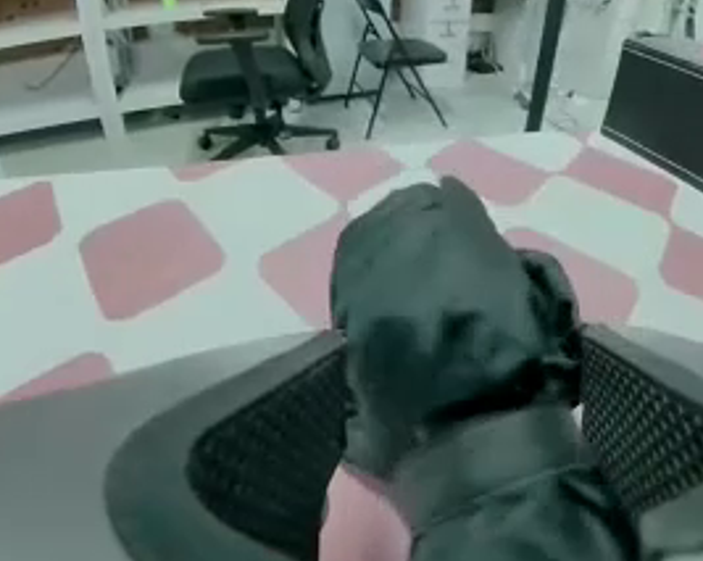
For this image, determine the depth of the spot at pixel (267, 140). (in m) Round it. About 1.7 meters.
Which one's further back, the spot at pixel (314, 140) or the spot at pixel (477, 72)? The spot at pixel (477, 72).
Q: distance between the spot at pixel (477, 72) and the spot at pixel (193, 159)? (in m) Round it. About 2.2 meters.
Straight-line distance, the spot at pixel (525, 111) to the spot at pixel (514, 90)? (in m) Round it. About 0.3 meters.
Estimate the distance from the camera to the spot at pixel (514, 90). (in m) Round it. About 2.4 meters.
